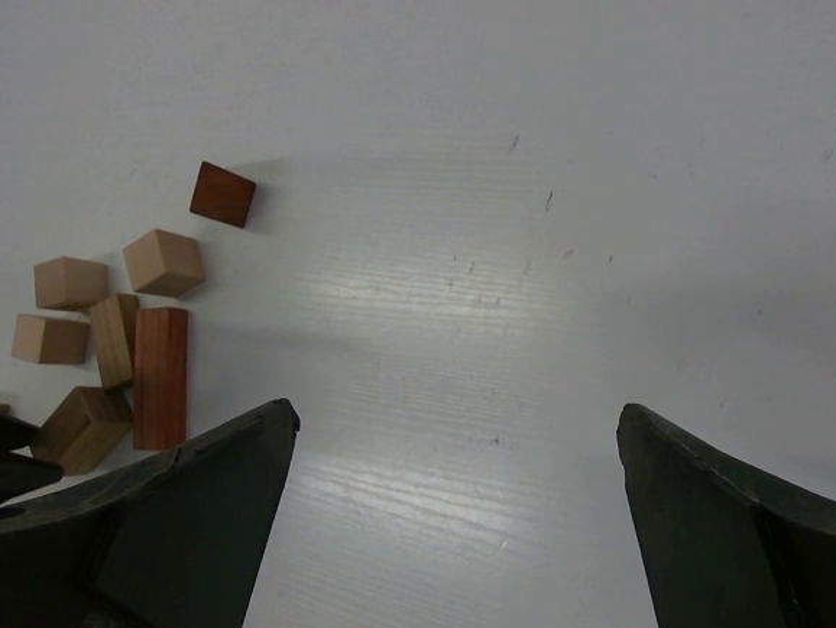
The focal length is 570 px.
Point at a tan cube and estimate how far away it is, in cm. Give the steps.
Position in the image: (165, 264)
Opposite edges: (156, 231), (172, 295)
Span in pixels = √((172 - 156)² + (295 - 231)²) = 66 px
True span ≈ 4.2 cm
Distance from the camera = focal length × true span / span in pixels = 570 × 4.2 / 66 = 36.3 cm
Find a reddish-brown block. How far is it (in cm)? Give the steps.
Position in the image: (162, 329)
Opposite edges: (134, 378), (185, 379)
Span in pixels = √((185 - 134)² + (379 - 378)²) = 51 px
True span ≈ 3.1 cm
Distance from the camera = focal length × true span / span in pixels = 570 × 3.1 / 51 = 34.6 cm
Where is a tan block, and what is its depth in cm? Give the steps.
Position in the image: (68, 282)
Opposite edges: (70, 258), (70, 308)
Span in pixels = 308 - 258 = 50 px
True span ≈ 3.3 cm
Distance from the camera = focal length × true span / span in pixels = 570 × 3.3 / 50 = 37.6 cm
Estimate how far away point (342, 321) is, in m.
0.322
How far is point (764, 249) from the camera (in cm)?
24.7
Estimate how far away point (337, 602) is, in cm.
31.3
